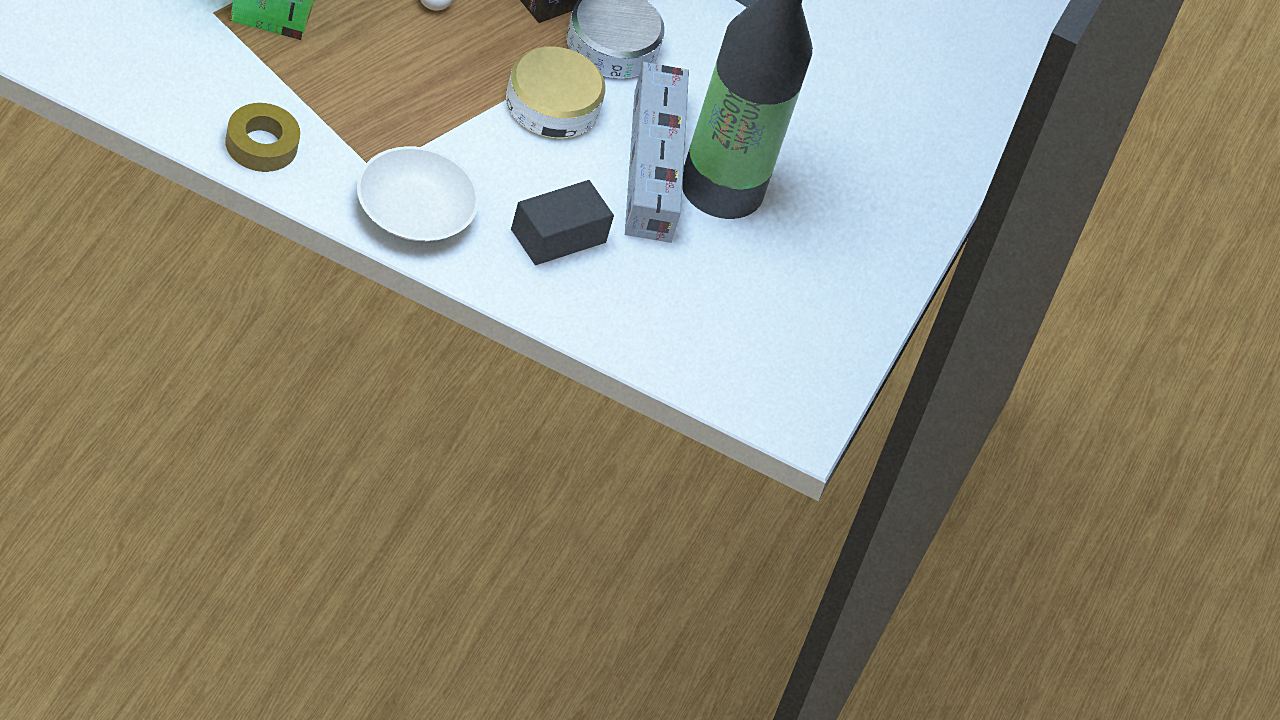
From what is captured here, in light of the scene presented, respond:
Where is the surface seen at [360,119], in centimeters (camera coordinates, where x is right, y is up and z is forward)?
(-24.4, 21.0, 335.0)

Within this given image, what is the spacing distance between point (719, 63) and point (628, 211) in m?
0.16

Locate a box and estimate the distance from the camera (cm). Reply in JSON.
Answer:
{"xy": [562, 222], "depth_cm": 327.1}

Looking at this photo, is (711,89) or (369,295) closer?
(711,89)

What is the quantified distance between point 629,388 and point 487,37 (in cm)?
40.1

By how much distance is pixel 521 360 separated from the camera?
440.6 cm

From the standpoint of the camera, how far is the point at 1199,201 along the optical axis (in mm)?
4781

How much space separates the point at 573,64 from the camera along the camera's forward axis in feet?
11.13

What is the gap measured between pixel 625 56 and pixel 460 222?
0.25 meters

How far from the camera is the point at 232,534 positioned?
13.691ft

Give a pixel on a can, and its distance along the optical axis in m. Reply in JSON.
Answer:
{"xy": [616, 34], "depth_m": 3.427}

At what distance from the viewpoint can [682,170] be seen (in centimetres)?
333.1

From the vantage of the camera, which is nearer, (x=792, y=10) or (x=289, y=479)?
(x=792, y=10)

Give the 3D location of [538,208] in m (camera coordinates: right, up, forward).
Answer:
(-0.087, 0.129, 3.275)

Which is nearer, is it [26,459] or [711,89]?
[711,89]

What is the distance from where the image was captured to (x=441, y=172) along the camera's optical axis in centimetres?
331.5

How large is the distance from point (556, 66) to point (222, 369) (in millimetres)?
1041

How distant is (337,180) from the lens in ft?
10.83

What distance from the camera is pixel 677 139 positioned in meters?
3.35
